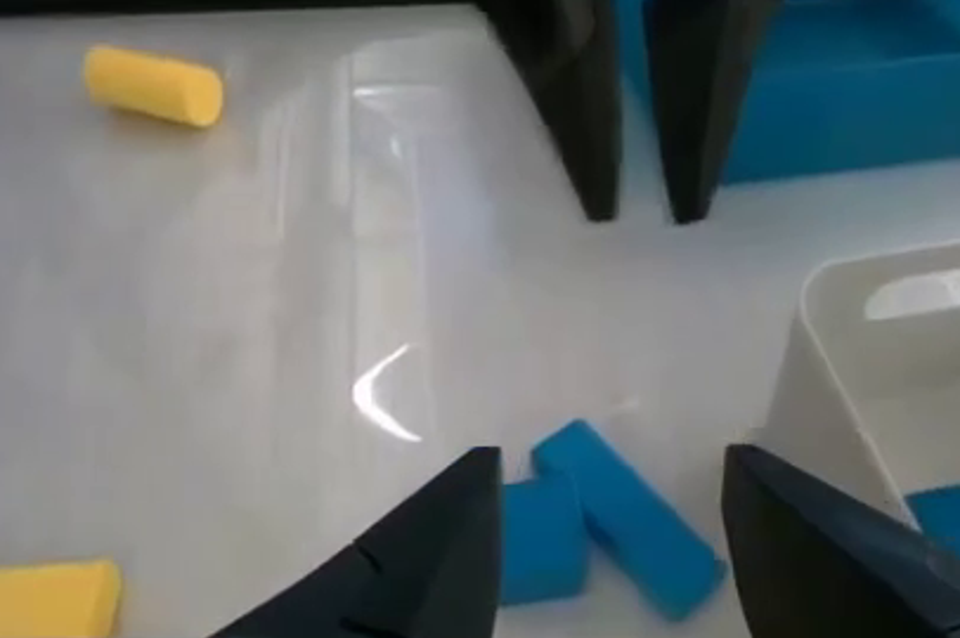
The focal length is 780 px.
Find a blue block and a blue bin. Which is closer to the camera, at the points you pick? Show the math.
Blue block: at (653, 547), depth ≈ 24.8 cm
Blue bin: at (949, 67), depth ≈ 34.8 cm
Comparison: 24.8 < 34.8
Closer to the camera: blue block
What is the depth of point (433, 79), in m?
0.43
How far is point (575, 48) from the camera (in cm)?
16.3
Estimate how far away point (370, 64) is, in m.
0.44
